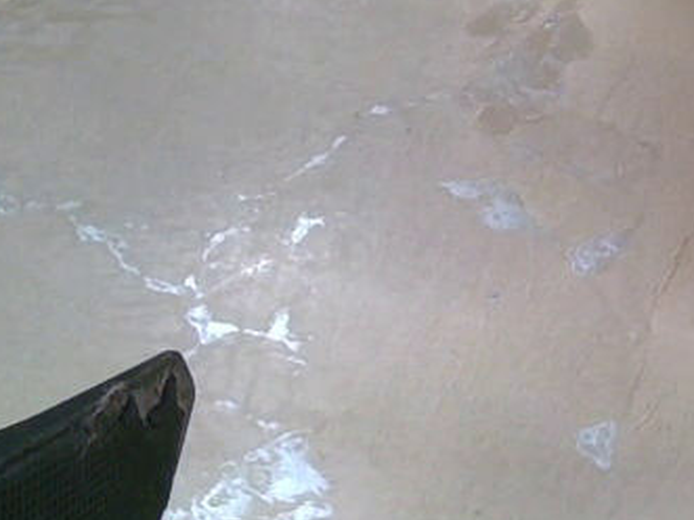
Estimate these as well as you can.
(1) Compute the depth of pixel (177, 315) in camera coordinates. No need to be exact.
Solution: 342 millimetres
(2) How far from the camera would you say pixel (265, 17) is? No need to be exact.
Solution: 346 millimetres
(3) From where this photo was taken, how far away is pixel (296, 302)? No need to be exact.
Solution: 338 millimetres
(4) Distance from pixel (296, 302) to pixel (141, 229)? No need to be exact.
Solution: 62 millimetres
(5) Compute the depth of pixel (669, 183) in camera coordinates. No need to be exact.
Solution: 329 millimetres
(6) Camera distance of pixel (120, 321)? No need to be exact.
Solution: 343 millimetres
